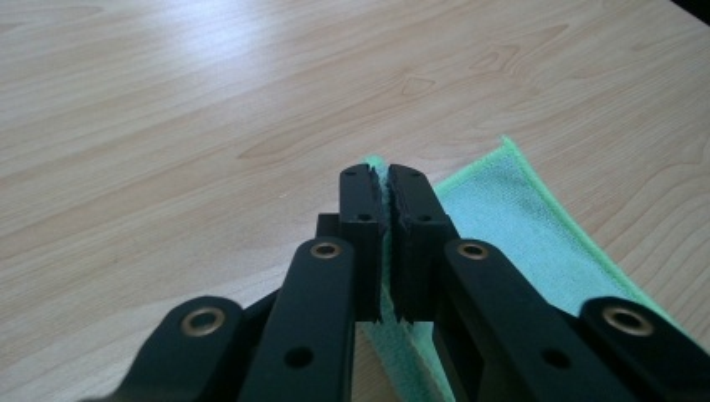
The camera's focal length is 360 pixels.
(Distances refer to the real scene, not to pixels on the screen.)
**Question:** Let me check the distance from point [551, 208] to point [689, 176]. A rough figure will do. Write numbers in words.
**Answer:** Thirteen centimetres

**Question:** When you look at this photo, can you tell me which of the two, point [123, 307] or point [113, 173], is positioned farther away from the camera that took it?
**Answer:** Point [113, 173]

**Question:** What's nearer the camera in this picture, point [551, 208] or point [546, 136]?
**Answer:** Point [551, 208]

